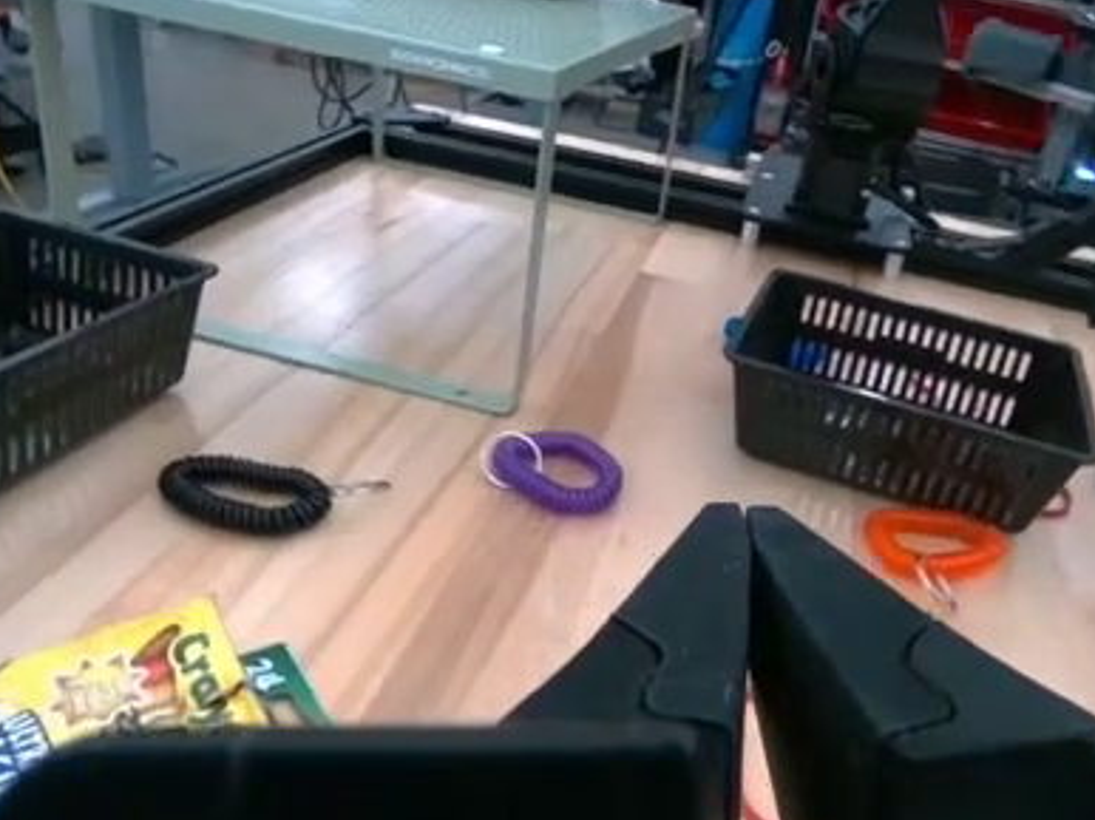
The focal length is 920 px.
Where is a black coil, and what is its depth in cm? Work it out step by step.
Position in the image: (191, 475)
Edges: (159, 481), (326, 511)
Span in the image = sqrt((326 - 159)**2 + (511 - 481)**2) = 170 px
Actual span ~ 5.9 cm
Distance from the camera = focal length * actual span / span in the image = 920 * 5.9 / 170 = 31.9 cm
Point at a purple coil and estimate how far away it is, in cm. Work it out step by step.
Position in the image: (514, 461)
Edges: (492, 473), (622, 473)
Span in the image = 622 - 492 = 130 px
Actual span ~ 5.3 cm
Distance from the camera = focal length * actual span / span in the image = 920 * 5.3 / 130 = 37.5 cm
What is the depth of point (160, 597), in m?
0.286
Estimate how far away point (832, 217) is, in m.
0.679
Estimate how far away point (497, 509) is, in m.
0.354
